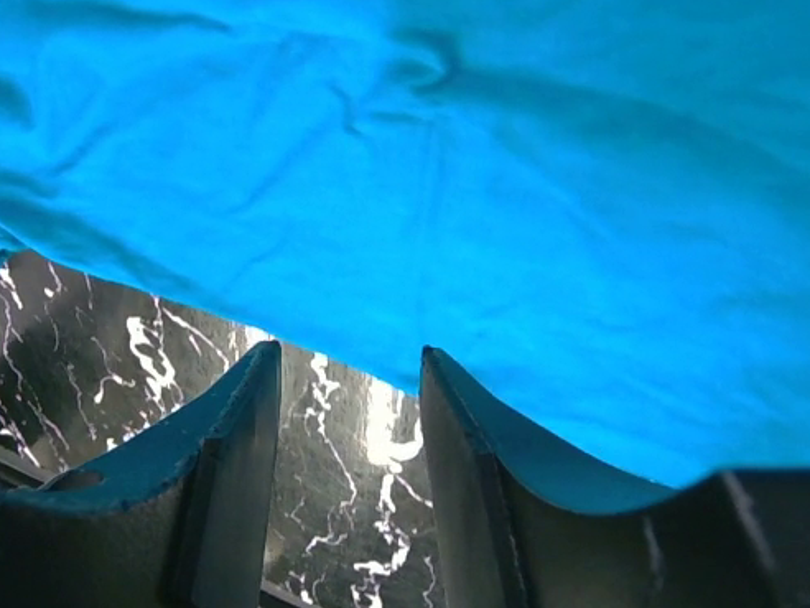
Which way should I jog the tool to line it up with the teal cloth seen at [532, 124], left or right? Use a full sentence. To grasp the teal cloth seen at [532, 124], the jaws have to slide right.
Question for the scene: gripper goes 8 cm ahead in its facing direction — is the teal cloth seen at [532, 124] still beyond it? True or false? False
